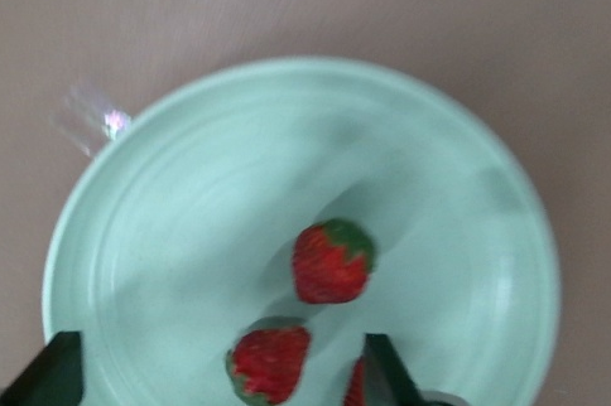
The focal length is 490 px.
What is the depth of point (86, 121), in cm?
20.3
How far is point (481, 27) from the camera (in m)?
0.196
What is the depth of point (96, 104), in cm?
20.2
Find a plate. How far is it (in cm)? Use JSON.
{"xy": [174, 220], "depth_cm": 20.2}
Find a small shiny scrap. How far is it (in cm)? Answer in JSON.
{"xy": [92, 116], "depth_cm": 20.2}
